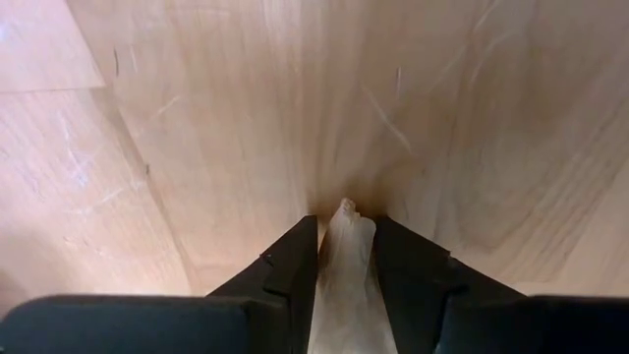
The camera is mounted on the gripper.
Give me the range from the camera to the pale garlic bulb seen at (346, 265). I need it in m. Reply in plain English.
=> Around 0.097 m.
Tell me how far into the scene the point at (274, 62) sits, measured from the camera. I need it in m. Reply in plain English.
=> About 0.075 m from the camera.
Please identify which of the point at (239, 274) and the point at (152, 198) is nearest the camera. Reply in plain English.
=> That's the point at (239, 274).
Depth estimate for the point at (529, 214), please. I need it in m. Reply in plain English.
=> Maybe 0.096 m.
